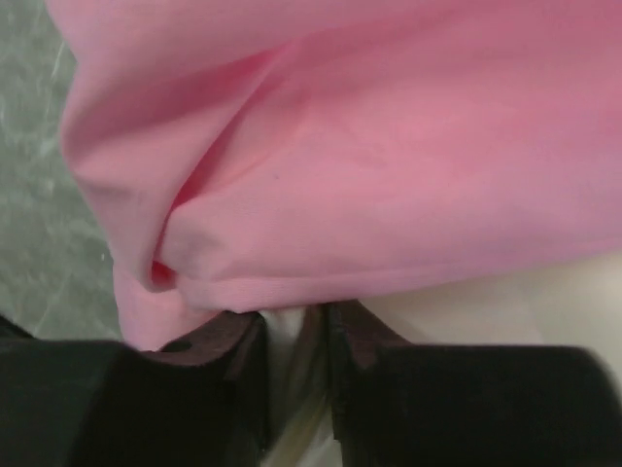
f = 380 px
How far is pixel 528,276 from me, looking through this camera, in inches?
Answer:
Around 6.2 inches
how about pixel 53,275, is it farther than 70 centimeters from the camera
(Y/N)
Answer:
N
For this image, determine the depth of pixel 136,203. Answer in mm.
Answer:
Around 127 millimeters
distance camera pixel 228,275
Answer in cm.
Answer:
Around 11.6 centimeters
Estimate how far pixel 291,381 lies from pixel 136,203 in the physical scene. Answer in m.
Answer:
Around 0.076 meters
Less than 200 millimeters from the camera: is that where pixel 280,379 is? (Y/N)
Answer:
Y
